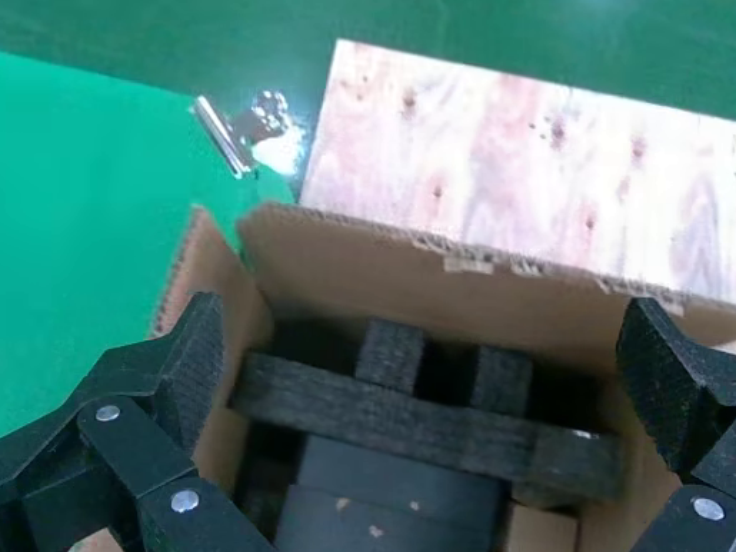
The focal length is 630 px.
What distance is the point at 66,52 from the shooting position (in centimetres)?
53.3

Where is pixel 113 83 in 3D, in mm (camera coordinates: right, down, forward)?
(-210, -159, 522)

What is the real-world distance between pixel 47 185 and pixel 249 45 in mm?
202

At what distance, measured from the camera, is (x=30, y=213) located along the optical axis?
0.496 meters

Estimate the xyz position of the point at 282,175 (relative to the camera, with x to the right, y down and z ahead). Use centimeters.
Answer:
(-7.0, -8.3, 52.0)

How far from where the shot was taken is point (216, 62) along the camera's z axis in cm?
53.8

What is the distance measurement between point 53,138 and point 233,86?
0.494ft

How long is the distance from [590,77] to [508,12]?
0.311 ft

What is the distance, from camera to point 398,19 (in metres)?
0.550

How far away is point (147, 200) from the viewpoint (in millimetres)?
503

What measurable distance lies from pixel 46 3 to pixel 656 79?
21.10 inches

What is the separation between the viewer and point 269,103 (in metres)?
0.532

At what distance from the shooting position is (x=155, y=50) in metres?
0.536

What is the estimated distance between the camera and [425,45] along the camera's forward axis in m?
0.547

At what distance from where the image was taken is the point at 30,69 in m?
0.522

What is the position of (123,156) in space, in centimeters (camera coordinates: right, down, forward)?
(-19.7, -9.7, 50.9)
